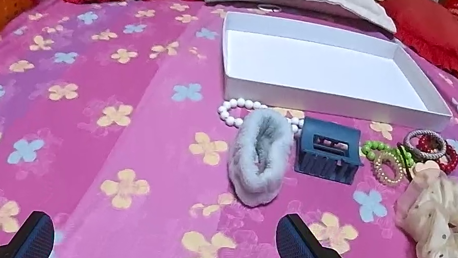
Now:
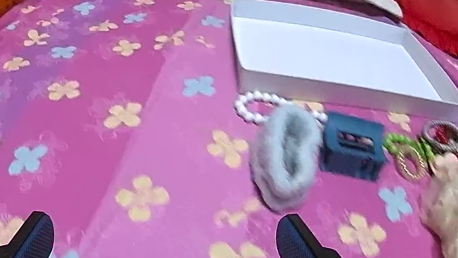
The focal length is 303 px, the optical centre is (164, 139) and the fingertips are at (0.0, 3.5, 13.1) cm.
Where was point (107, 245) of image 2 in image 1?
[89, 228]
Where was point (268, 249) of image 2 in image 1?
[238, 240]
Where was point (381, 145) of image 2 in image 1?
[359, 151]
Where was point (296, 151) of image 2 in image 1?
[268, 150]
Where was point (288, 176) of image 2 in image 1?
[258, 171]
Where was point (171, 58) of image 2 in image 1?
[164, 66]
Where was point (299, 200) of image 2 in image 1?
[270, 197]
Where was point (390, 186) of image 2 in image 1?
[365, 189]
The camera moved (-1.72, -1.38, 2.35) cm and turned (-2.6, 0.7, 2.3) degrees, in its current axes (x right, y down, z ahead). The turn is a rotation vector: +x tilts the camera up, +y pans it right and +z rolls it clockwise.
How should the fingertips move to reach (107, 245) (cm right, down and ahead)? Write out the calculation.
Match in image 1: (89, 228)
Lens distortion: small
With the camera's turn undone = (89, 228) rotated by (2.6, -0.7, -2.3) degrees = (89, 216)
Parallax in y = 216 - 245 = -29 px
Pixels from centre = 216 - 139 = 77 px
Depth = (focal length · move down - pixels from centre · move ahead) / parallax = (303 · (-1.38) - 77 · 2.35) / (-29) = (-418.14 - 180.95) / (-29) = -599.09 / (-29) = 20.7 cm
Right of the camera ≈ -4.2 cm
Down from the camera ≈ 7.6 cm
From the fingertips = (right, down, depth) - fingertips = (-4.2, 7.6, 20.7) - (0.0, 3.5, 13.1) = (-4.2, 4.1, 7.6) cm
Between the fingers? no
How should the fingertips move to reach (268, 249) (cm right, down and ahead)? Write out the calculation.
Match in image 1: (238, 240)
Lens distortion: too large to triangulate
Estimated depth ≈ 19.5 cm
Right of the camera ≈ 7.3 cm
Down from the camera ≈ 7.8 cm
From the fingertips = (right, down, depth) - fingertips = (7.3, 7.8, 19.5) - (0.0, 3.5, 13.1) = (7.3, 4.3, 6.4) cm
Between the fingers? no
